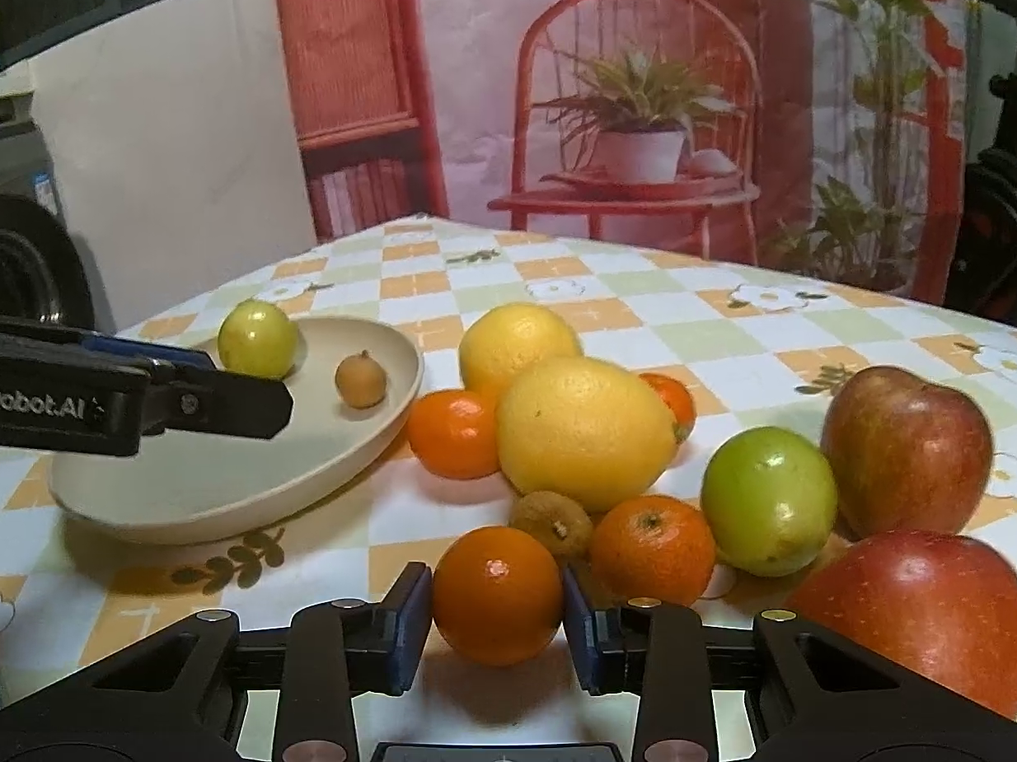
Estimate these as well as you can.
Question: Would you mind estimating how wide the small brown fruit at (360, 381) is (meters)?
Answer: 0.026 meters

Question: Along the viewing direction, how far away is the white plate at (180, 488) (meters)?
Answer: 0.258 meters

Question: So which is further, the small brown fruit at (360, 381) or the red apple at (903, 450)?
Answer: the small brown fruit

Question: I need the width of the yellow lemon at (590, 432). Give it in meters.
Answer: 0.063 meters

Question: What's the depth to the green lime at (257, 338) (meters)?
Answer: 0.317 meters

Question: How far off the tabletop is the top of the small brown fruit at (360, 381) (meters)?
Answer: 0.028 meters

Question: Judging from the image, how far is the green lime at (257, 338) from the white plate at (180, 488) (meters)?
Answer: 0.098 meters

